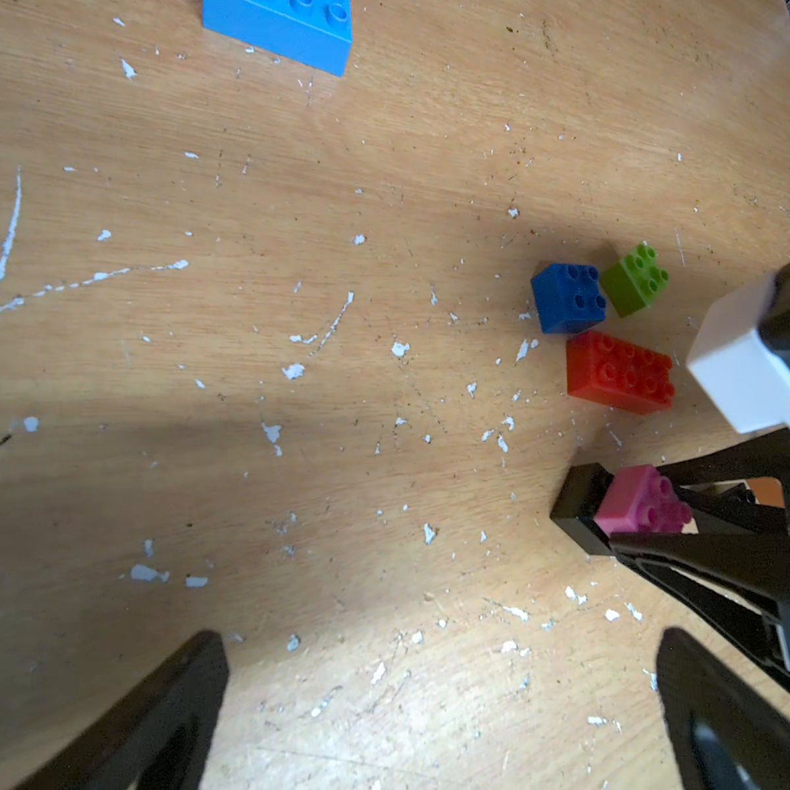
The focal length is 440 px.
Prompt: The lego at pixel 615,374 — how far ahead of the fingertips along the approach axis? Round it. Answer in a sentence.
Response: Ignoring sideways offset, the lego at pixel 615,374 is ahead of the fingertips along the tool axis by 16 centimetres.

Prompt: Give the end-effector-frame move to the blue brick at pixel 567,294, all three parts. Round it. Answer in a sentence.
Response: For the jaws to reach the blue brick at pixel 567,294, they need to travel 8 centimetres right, 3 centimetres up and 18 centimetres forward.

Prompt: How far ahead of the fingertips, along the approach axis, is the pink brick at pixel 642,508? Round it. Answer in a sentence.
Response: Moving straight along its axis, the tool tip reaches the level of the pink brick at pixel 642,508 after 9 centimetres.

Prompt: How much do the fingers need to go left or right to get in line with the pink brick at pixel 642,508? Round it. Answer in a sentence.
Response: I need to move sideways to line up with the pink brick at pixel 642,508, and the move is 9 centimetres right.

Prompt: Where does the lego at pixel 615,374 sit laterally compared with the fingertips? Round it. Answer in a sentence.
Response: Seen from the wrist camera, the lego at pixel 615,374 is offset from the fingertips by 10 centimetres right.

